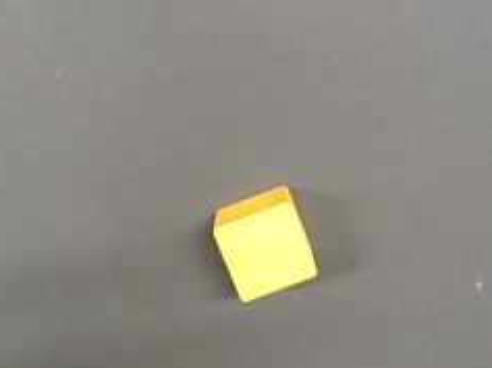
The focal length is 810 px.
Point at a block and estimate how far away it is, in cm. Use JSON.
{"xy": [264, 248], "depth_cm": 48.8}
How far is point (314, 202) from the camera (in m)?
0.533
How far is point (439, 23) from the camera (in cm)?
50.9
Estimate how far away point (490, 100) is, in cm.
52.1
